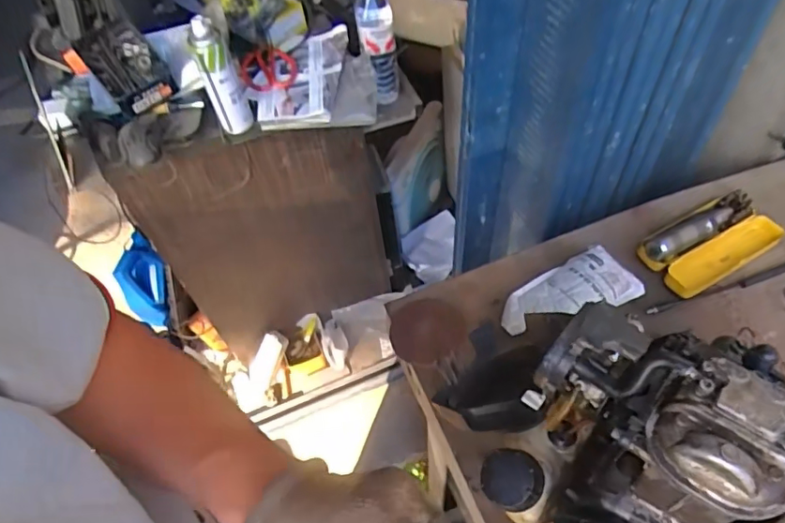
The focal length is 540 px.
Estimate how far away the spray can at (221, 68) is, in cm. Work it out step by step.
Edges: (195, 15), (243, 134)
Real size ≈ 19.9 cm
Size in the image = √((243 - 195)² + (134 - 15)²) = 128 px
Distance = focal length · real size / size in the image = 540 · 19.9 / 128 = 84.0 cm
